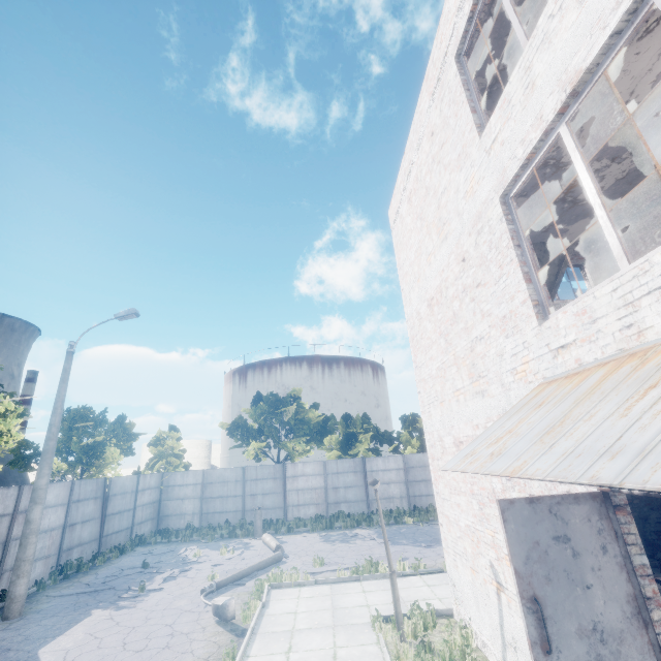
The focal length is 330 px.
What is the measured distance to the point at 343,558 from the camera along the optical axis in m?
13.7

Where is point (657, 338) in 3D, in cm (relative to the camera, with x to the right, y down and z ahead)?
(293, 7, 296)

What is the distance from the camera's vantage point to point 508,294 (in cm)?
517

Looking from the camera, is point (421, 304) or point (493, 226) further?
point (421, 304)

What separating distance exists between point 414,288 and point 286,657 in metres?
9.38

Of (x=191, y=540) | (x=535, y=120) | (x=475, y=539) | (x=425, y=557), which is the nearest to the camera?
(x=535, y=120)

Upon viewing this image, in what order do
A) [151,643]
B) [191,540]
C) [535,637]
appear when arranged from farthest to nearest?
[191,540] → [151,643] → [535,637]

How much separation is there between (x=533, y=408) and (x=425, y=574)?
1063 centimetres

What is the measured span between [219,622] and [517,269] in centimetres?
1122

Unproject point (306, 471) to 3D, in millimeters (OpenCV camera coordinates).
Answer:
(-1759, 10218, 23953)

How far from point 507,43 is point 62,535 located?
22.4m

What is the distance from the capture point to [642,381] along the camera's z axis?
94.0 inches

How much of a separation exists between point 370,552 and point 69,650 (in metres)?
10.3

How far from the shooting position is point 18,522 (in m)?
12.3

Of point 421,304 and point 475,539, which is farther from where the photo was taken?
point 421,304

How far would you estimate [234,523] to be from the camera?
2111 centimetres

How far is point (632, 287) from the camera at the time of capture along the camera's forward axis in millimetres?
3162

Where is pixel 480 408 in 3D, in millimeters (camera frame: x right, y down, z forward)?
(2847, 1477, 6262)

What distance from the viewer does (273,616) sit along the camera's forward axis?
29.6 ft

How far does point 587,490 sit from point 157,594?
13.5m

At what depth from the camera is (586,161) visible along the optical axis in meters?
3.79

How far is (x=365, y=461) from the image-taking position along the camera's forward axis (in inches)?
955
